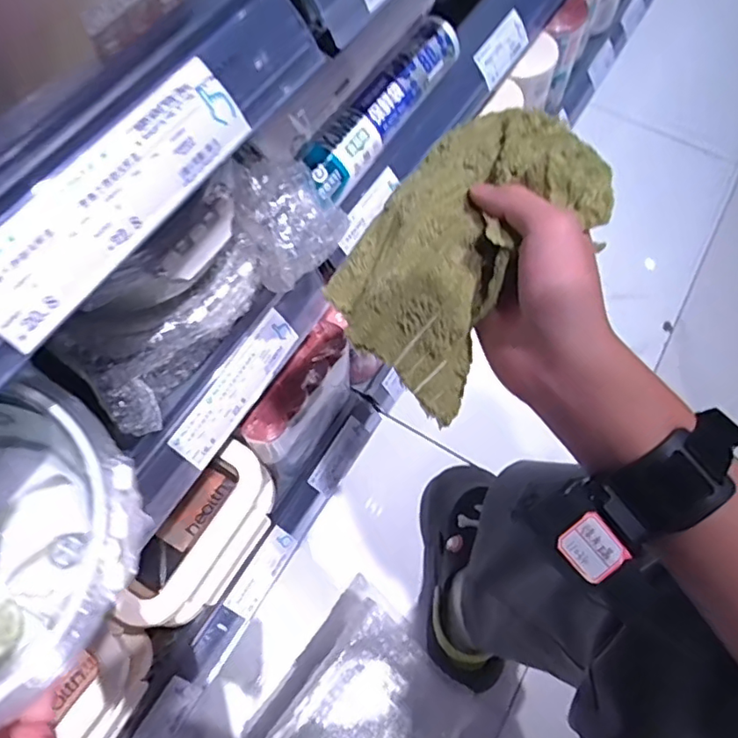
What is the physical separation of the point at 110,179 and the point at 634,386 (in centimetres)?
24.6

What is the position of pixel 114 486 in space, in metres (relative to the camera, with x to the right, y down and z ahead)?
(-0.121, 0.056, 0.270)

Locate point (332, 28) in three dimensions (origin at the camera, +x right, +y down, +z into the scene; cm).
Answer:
(-1.9, -18.0, 30.1)

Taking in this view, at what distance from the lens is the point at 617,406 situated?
0.859 feet

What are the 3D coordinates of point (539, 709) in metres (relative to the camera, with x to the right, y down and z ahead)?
(0.208, 0.417, 0.697)

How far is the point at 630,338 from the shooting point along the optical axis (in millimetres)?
1049

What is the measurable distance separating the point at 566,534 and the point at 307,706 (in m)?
0.463

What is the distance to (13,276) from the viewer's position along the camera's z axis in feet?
0.707

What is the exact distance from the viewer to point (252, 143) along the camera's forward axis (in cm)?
40.7

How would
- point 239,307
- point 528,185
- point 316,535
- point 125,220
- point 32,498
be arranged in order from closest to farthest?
point 125,220 < point 528,185 < point 32,498 < point 239,307 < point 316,535

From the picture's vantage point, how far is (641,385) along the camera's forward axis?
0.262 meters

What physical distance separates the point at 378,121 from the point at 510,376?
296 millimetres

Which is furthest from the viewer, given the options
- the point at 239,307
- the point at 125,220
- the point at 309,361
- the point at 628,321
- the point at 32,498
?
the point at 628,321

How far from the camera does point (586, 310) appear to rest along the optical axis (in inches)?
10.25

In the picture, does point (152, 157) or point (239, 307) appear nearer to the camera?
point (152, 157)

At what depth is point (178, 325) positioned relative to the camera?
366 millimetres

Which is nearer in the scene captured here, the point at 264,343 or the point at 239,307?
the point at 239,307

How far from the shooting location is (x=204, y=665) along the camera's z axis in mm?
583

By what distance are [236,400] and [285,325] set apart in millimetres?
73

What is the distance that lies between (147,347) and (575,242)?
10.22 inches

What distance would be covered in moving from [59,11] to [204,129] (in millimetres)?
67

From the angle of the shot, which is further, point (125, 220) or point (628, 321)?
point (628, 321)

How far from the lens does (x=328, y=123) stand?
47.1 cm
